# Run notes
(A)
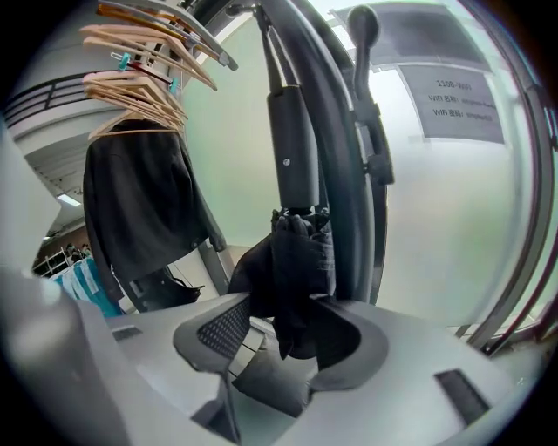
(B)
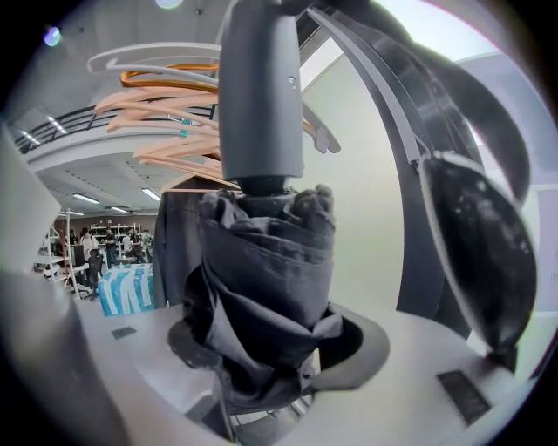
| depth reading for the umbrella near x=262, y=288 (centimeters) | 7.0 |
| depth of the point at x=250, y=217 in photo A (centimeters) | 58.7 |
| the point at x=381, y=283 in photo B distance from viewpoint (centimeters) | 26.8 |
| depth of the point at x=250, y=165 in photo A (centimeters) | 48.0 |
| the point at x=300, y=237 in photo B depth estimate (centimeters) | 7.1 |
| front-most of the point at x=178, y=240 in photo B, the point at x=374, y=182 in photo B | point at x=374, y=182 in photo B |
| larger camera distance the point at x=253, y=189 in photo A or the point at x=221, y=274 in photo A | point at x=221, y=274 in photo A |
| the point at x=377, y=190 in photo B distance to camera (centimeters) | 27.8 |
